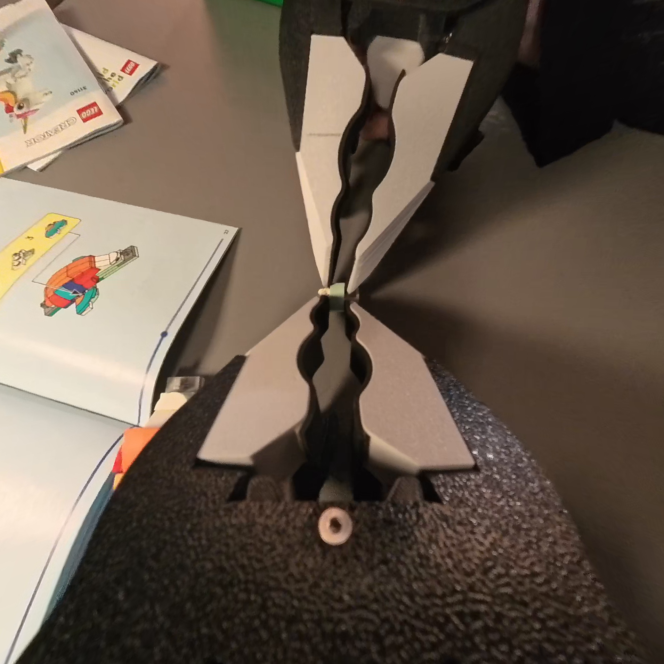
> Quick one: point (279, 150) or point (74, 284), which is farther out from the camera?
point (279, 150)
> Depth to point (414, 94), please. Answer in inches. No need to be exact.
4
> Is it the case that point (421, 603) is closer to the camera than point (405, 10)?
yes
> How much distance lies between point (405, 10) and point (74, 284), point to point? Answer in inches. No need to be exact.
8
